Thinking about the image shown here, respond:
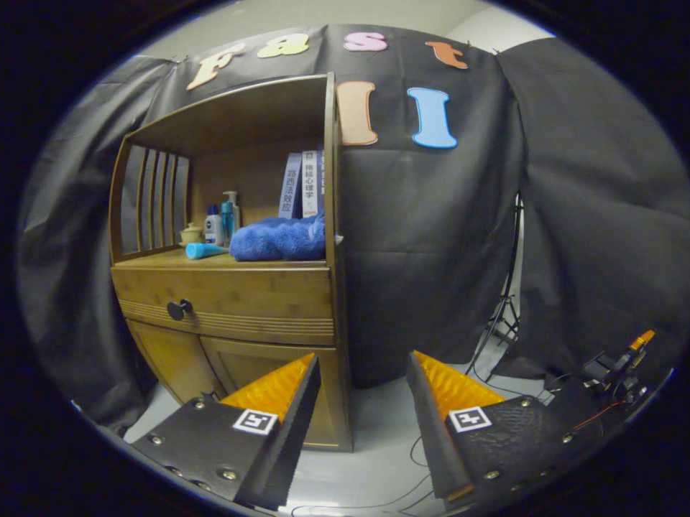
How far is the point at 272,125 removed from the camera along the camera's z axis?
538 millimetres

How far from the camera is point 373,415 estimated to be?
65.5 centimetres

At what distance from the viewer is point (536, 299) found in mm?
690

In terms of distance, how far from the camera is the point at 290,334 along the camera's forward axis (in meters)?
0.361

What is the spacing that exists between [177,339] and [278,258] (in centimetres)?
32.5

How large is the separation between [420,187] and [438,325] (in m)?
0.585

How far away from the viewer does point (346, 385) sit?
43.6 centimetres

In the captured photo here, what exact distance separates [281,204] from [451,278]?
62.3 centimetres

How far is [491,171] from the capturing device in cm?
68.1

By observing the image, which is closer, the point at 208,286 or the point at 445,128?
the point at 208,286

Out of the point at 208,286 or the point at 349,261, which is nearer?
the point at 208,286

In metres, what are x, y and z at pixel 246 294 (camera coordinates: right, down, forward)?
(-0.158, 0.064, 0.350)

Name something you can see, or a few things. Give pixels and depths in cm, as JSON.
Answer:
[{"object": "honey-brown wooden cabinet", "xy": [231, 287], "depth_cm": 34.9}, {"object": "floor", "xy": [382, 416], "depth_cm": 64.4}, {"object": "black round knob", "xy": [178, 309], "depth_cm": 32.3}, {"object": "light-blue tube", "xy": [205, 250], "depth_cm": 41.9}, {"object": "black cloth wall", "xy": [433, 251], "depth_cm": 74.8}, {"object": "royal-blue fuzzy towel", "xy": [279, 240], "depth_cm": 34.0}]

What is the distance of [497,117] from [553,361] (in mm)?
1152

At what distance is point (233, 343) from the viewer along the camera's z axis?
368 millimetres

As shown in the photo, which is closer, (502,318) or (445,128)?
(445,128)

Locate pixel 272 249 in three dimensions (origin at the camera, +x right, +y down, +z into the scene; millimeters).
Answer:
(-112, -16, 349)

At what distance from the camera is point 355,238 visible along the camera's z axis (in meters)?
0.744
